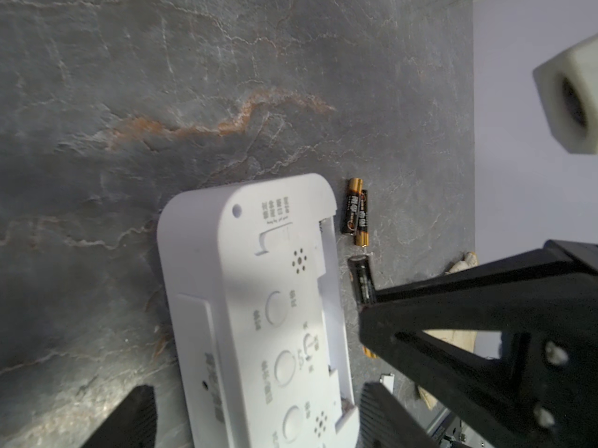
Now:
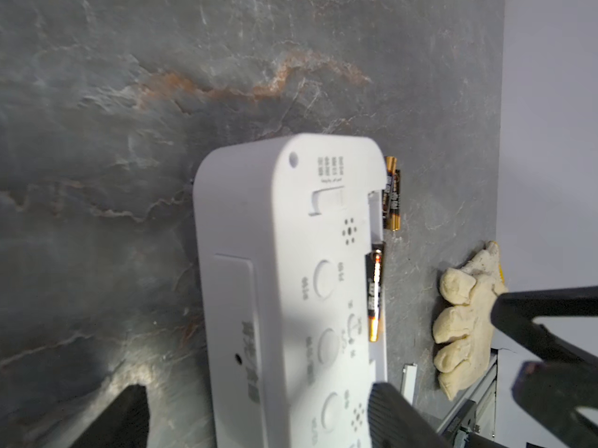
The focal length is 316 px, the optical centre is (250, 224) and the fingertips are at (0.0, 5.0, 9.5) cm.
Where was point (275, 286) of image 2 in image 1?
[228, 323]
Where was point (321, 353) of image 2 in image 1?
[278, 373]
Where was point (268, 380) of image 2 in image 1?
[230, 403]
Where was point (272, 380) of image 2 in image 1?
[233, 403]
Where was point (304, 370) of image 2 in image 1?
[262, 391]
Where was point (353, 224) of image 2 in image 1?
[303, 254]
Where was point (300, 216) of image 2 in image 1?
[248, 257]
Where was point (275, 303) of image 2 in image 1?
[229, 337]
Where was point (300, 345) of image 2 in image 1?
[256, 369]
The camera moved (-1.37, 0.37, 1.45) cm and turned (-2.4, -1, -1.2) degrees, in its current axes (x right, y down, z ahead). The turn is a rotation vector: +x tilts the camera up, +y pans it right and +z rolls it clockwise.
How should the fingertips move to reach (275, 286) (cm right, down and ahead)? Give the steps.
Match in image 1: (228, 323)
Lens distortion: small
Corrected for the turn = (228, 323) rotated by (2.4, 1, 1.2) degrees = (232, 308)
Parallax in x = 232 − 275 = -43 px
Pixels from centre = 232 − 250 = -18 px
Depth = (focal length × move right − pixels from centre × move ahead) / parallax = (316 × (-1.37) − (-18) × 1.45) / (-43) = (-432.92 − (-26.1)) / (-43) = -406.82 / (-43) = 9.5 cm
Right of the camera ≈ 0.7 cm
Down from the camera ≈ 1.7 cm
Offset = (right, down, depth) − fingertips = (0.7, 1.7, 9.5) − (0.0, 5.0, 9.5) = (0.7, -3.3, 0.0) cm
Would closing now pinch that exact spot? no
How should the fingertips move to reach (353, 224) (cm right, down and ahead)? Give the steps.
Match in image 1: (303, 254)
Lens distortion: small
Corrected for the turn = (303, 254) rotated by (2.4, 1, 1.2) degrees = (308, 242)
Parallax in x = 308 − 353 = -45 px
Pixels from centre = 308 − 250 = 58 px
Depth = (focal length × move right − pixels from centre × move ahead) / parallax = (316 × (-1.37) − 58 × 1.45) / (-45) = (-432.92 − 84.1) / (-45) = -517.02 / (-45) = 11.5 cm
Right of the camera = (x − centre x) × depth / focal length = (353 − 250) × 11.5 / 316 = 3.7 cm
Down from the camera = (y − centre y) × depth / focal length = (224 − 224) × 11.5 / 316 = 0.0 cm
Offset = (right, down, depth) − fingertips = (3.7, 0.0, 11.5) − (0.0, 5.0, 9.5) = (3.7, -5.0, 2.0) cm
Would closing now pinch that exact spot? no
